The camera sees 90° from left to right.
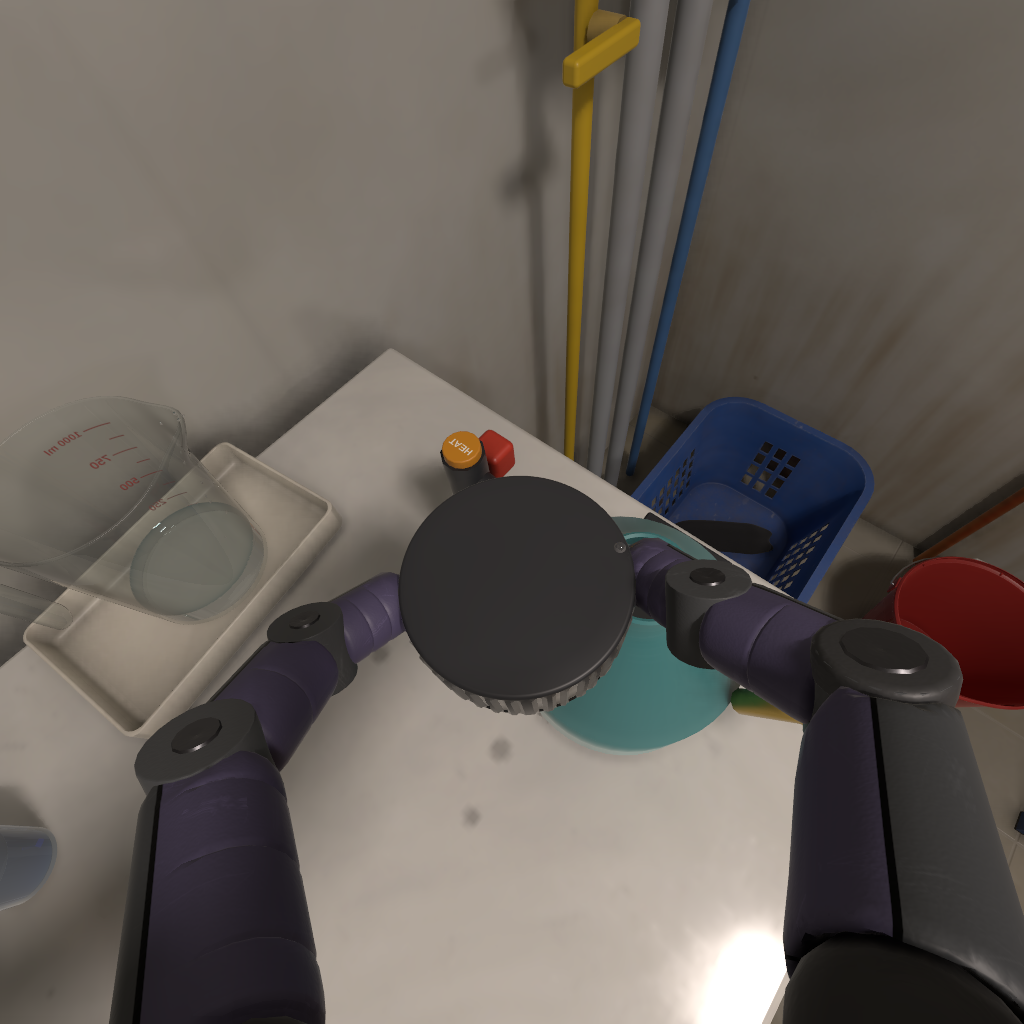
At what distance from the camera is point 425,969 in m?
0.298

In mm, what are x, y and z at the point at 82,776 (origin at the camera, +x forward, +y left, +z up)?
(363, 305, -188)

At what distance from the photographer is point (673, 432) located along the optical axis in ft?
4.913

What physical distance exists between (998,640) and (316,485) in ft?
4.295

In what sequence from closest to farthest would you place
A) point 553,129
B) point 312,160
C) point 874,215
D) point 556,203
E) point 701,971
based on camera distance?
1. point 701,971
2. point 312,160
3. point 553,129
4. point 556,203
5. point 874,215

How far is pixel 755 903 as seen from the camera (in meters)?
0.301

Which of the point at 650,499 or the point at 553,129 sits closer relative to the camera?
the point at 553,129

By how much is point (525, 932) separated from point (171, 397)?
1.544 ft

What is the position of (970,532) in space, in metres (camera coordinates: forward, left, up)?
(1.093, -0.980, -0.044)

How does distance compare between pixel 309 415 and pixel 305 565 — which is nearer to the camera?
pixel 305 565

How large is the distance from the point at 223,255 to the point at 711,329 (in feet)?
3.602

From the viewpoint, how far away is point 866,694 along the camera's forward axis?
7.4cm

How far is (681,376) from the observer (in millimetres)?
1385

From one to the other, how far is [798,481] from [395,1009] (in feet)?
4.161

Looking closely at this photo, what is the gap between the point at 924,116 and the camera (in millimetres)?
724

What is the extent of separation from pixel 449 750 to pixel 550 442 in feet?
2.793

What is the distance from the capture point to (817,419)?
1.198m

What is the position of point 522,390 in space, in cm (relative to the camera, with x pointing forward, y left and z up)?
(90.0, -1.8, 21.4)

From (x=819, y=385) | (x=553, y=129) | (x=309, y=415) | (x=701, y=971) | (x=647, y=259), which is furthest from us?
(x=819, y=385)

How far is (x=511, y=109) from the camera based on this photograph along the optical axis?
542 millimetres

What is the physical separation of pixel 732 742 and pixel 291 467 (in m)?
0.428

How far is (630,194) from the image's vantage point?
0.604 meters

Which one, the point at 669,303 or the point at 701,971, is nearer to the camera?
the point at 701,971
